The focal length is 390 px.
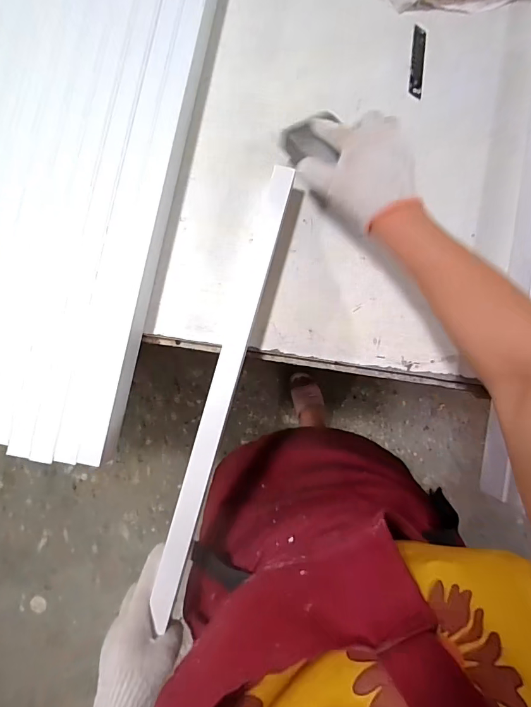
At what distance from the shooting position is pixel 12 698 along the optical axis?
50.94 inches

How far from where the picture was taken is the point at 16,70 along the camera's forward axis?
0.452m

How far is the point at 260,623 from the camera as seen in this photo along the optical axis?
216mm

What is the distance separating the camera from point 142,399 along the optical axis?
1319 mm

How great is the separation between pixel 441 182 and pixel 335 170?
0.194m

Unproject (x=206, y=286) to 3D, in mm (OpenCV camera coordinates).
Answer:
(-75, -84, 496)

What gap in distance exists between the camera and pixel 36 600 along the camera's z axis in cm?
126.8

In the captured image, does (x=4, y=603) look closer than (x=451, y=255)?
No

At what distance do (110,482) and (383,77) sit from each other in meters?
1.303

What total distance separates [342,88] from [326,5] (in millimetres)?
121

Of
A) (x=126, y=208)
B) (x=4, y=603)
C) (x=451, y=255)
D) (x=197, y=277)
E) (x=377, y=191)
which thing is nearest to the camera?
(x=451, y=255)

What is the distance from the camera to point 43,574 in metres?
1.277

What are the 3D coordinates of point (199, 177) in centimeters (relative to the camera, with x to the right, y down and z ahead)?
(-8.5, -22.8, 50.5)

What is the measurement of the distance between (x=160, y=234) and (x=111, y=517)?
3.756ft

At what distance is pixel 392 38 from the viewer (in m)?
0.529

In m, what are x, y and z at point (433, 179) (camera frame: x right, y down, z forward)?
(0.223, -0.231, 0.520)

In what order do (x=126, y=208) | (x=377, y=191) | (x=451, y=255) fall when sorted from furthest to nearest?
(x=126, y=208)
(x=377, y=191)
(x=451, y=255)

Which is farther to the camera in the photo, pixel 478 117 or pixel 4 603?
pixel 4 603

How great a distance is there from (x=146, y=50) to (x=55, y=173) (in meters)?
0.182

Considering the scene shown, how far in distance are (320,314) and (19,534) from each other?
4.401ft

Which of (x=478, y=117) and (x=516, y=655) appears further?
(x=478, y=117)

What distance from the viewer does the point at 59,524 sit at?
1281 millimetres

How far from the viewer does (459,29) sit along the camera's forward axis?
0.537 meters
